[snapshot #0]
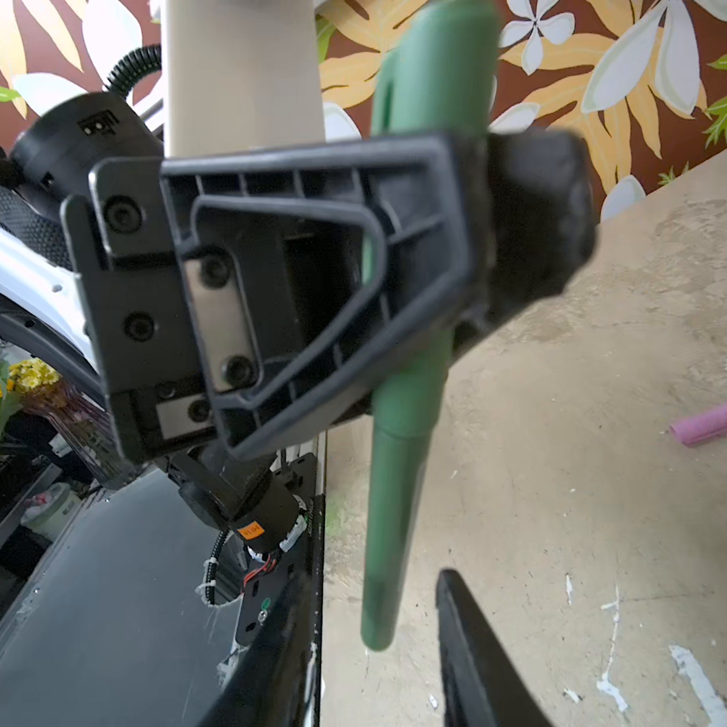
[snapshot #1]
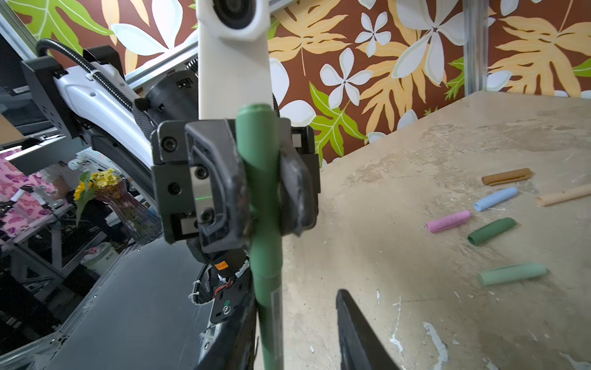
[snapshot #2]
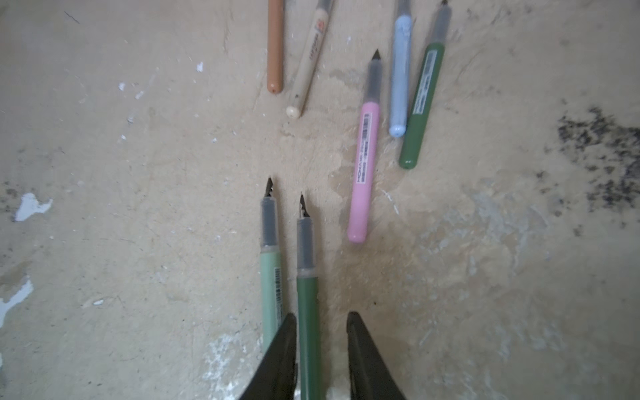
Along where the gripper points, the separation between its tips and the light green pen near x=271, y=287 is 1 inch.
